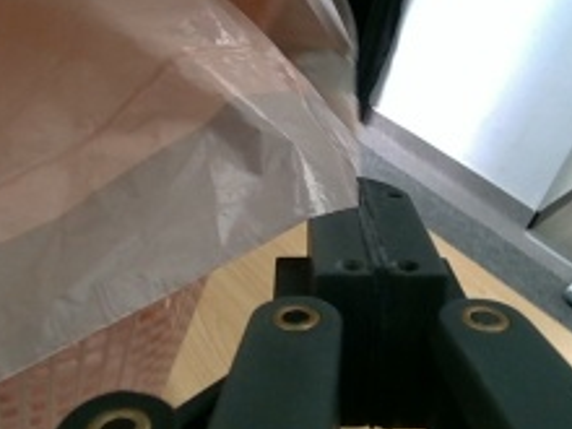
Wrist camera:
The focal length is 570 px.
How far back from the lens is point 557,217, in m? 1.956m
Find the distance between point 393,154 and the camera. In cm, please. 208.1cm
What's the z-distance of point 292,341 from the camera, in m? 0.067m
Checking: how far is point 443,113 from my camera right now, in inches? 76.2in
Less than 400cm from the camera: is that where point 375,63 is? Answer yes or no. yes
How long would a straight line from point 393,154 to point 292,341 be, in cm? 206.7cm
